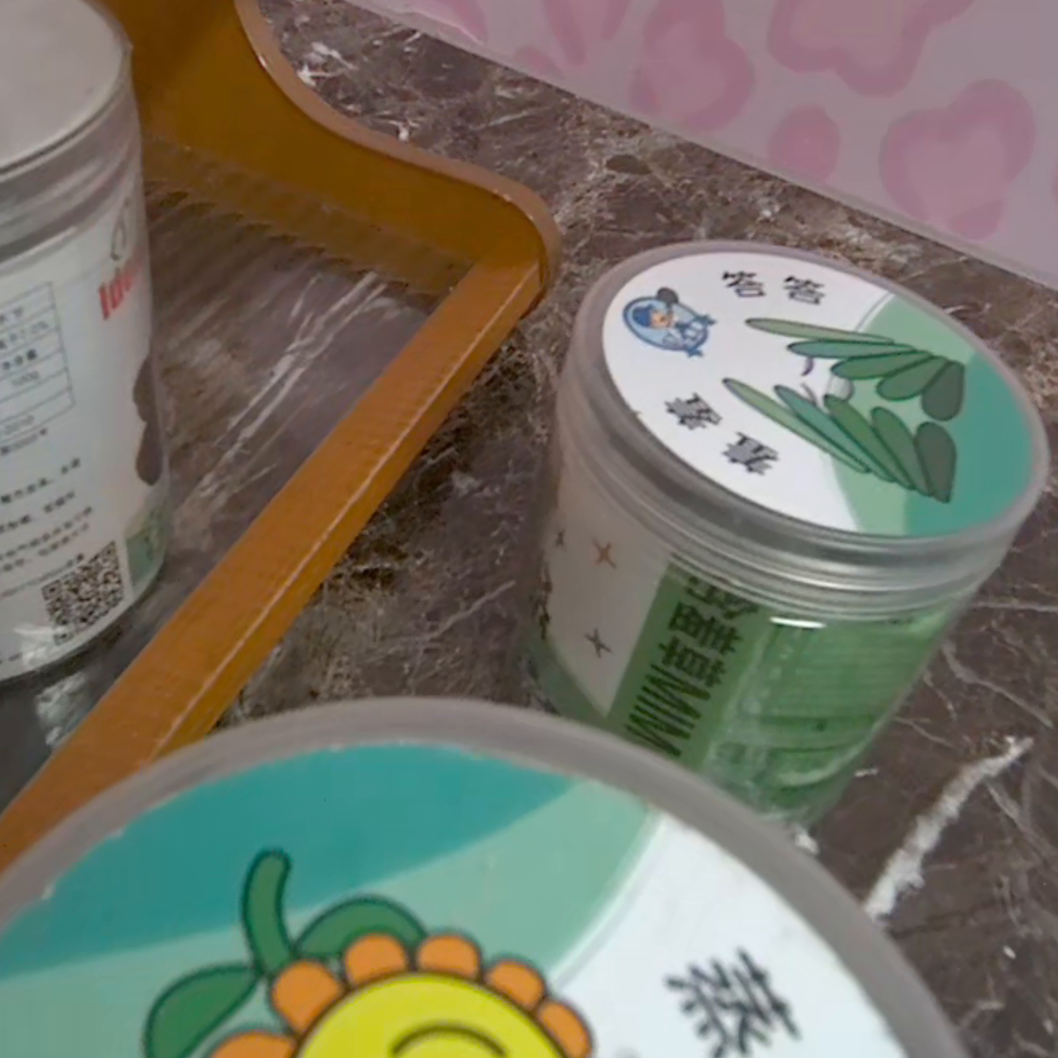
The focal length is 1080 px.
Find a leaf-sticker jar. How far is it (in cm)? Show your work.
Pixel: (798, 443)
Opposite edges: (557, 417), (959, 610)
Size in pixels = sqrt((959 - 557)^2 + (610 - 417)^2) = 446 px
Real size ≈ 7.2 cm
Distance = focal length * real size / size in pixels = 1080 * 7.2 / 446 = 17.4 cm
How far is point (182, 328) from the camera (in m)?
0.31
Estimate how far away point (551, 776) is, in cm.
8.4
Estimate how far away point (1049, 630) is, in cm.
27.7
